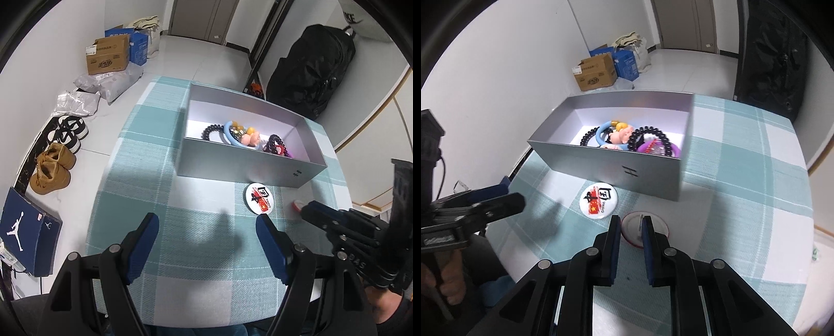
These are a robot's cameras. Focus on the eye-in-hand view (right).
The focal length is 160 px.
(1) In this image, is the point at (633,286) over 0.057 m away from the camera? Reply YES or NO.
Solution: YES
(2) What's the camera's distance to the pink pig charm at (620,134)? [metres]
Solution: 0.19
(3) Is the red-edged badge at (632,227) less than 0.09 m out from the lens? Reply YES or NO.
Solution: NO
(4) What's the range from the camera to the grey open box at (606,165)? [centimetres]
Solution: 14
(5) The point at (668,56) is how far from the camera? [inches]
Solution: 59
